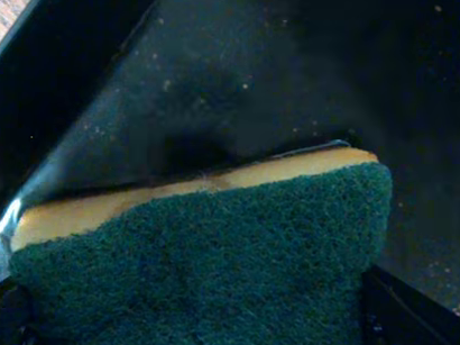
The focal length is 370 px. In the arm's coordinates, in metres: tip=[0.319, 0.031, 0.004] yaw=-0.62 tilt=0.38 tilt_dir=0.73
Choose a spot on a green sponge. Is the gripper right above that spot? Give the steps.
Green sponge: at (217, 272)
Spot straight below the gripper: (199, 280)
Gap right in the picture ≈ 0.002 m
Gap up in the picture ≈ 0.009 m
Picture right, in the arm's axes = (cos(yaw), sin(yaw)) = (cos(-0.62), sin(-0.62)) = (0.814, -0.581)
Picture up, in the arm's axes = (-sin(yaw), cos(yaw)) = (0.581, 0.814)
Move = gap right * picture right + gap up * picture up = 0.002 * (0.814, -0.581) + 0.009 * (0.581, 0.814) = (0.007, 0.006) m
New position = tip + move = (0.319, 0.031) + (0.007, 0.006) = (0.326, 0.037) m
Length of the move = sqrt(0.007^2 + 0.006^2) = 0.009 m
Lined up (within 0.02 m)? 0.009 < 0.02, so yes
